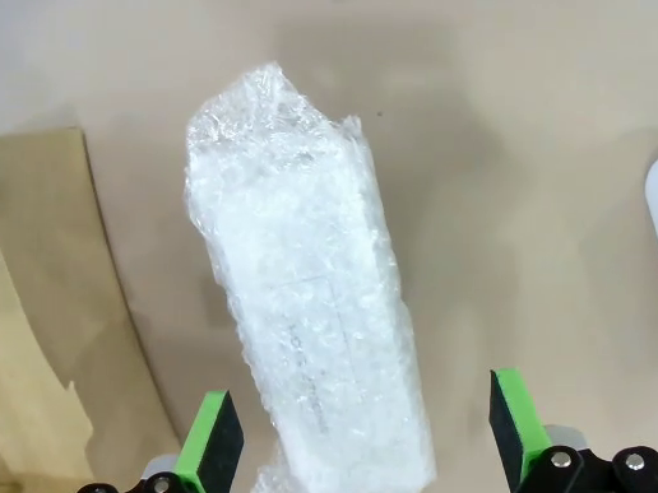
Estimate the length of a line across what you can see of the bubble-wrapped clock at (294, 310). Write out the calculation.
True size ~ 5.6 cm
Endpoints: (237, 324), (400, 287)
Size in pixels = sqrt((400 - 237)**2 + (324 - 287)**2) = 167 px
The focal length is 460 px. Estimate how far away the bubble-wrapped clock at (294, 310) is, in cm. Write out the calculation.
Depth = focal length * true size / size in pixels = 460 * 5.6 / 167 = 15.4 cm
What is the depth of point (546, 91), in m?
0.199
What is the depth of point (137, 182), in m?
0.215
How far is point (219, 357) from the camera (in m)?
0.240
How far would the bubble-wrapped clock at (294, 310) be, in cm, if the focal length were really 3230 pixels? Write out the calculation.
Depth = focal length * true size / size in pixels = 3230 * 5.6 / 167 = 108.3 cm
